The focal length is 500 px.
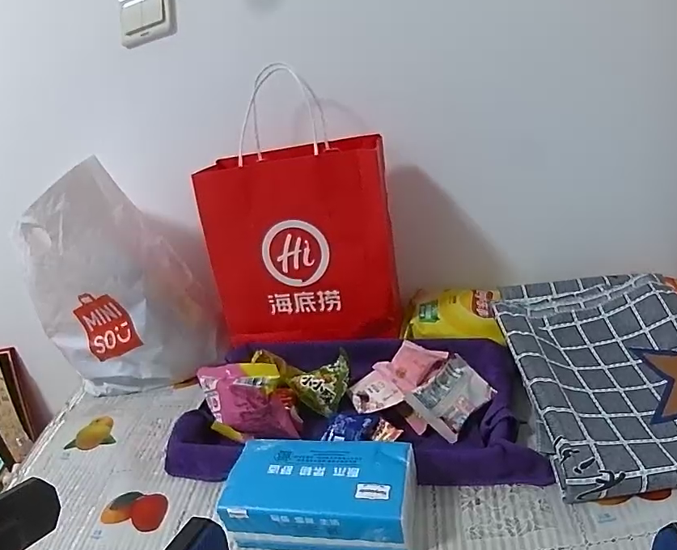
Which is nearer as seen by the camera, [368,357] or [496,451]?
[496,451]

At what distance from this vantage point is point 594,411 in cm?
42.7

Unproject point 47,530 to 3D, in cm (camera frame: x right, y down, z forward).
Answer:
(-10.2, 7.5, 12.9)

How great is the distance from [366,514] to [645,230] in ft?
1.938

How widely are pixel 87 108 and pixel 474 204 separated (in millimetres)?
617

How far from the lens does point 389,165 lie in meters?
0.675

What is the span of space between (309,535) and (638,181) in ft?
2.073

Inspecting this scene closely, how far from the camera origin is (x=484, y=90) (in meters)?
0.619

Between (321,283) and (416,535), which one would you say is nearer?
(416,535)

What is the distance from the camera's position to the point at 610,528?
0.325 meters

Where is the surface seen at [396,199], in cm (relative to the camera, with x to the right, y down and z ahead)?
(7.8, -10.6, 68.9)

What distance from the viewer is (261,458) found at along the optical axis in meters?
0.407

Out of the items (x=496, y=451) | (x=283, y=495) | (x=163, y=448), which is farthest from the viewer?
(x=163, y=448)

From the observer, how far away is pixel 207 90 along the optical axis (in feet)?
2.196

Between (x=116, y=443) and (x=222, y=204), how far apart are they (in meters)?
0.318

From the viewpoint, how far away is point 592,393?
0.457 m

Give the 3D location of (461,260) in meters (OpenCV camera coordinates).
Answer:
(0.176, -0.024, 0.705)

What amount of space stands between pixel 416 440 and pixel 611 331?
0.288 metres

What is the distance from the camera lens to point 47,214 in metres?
0.526

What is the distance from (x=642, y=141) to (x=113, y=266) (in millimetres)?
722

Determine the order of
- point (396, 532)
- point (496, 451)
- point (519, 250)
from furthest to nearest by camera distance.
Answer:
point (519, 250) > point (496, 451) > point (396, 532)

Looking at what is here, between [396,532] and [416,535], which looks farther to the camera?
[416,535]

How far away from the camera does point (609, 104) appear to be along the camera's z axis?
59.3 centimetres
